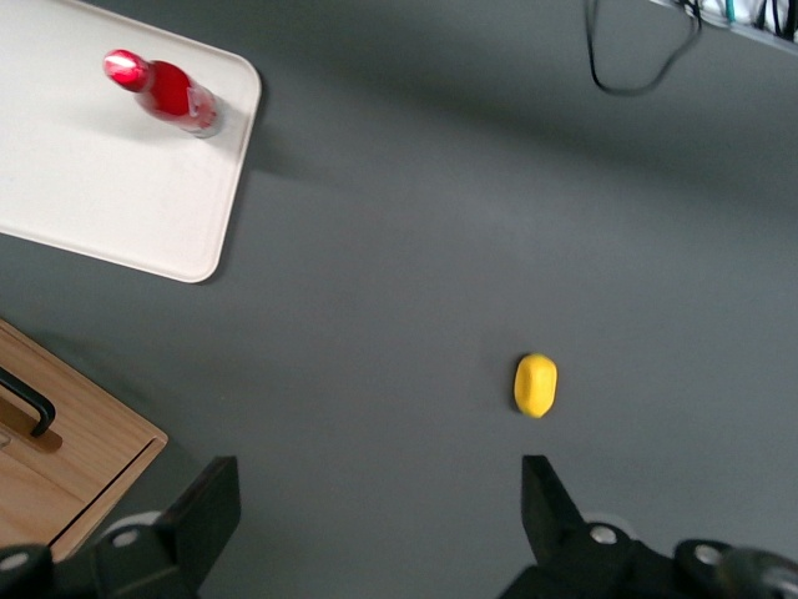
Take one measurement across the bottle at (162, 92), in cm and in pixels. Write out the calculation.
Real size ≈ 4.8 cm
Edges: (147, 112), (180, 69)
Apparent size = sqrt((180 - 147)^2 + (112 - 69)^2) = 54 px
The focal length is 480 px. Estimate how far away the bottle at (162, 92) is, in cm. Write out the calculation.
Distance from the camera = focal length * real size / apparent size = 480 * 4.8 / 54 = 42.7 cm
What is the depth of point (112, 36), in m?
0.523
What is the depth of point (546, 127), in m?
0.588
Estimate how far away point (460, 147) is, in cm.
58.2
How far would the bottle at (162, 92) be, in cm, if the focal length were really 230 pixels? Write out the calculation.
Distance from the camera = focal length * real size / apparent size = 230 * 4.8 / 54 = 20.4 cm
